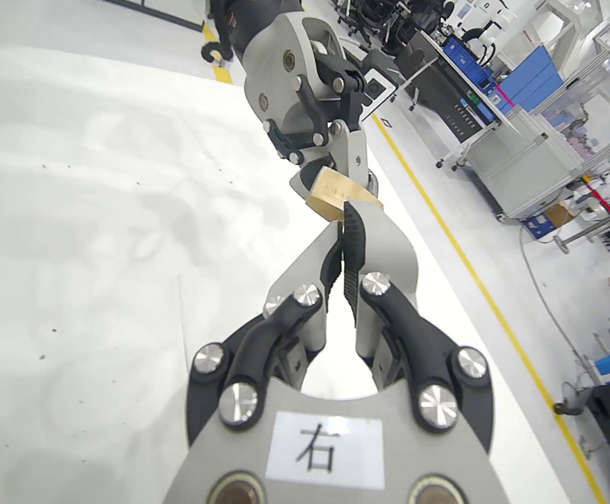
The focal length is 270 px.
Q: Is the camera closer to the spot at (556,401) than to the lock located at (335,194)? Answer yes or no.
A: No
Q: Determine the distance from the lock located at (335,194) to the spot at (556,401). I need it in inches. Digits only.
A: 96.4
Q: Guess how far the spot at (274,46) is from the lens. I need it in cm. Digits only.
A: 15.2
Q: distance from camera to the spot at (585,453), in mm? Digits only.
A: 1505
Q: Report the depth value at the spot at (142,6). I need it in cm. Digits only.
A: 162.9
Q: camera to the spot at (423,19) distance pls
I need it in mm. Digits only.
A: 3232
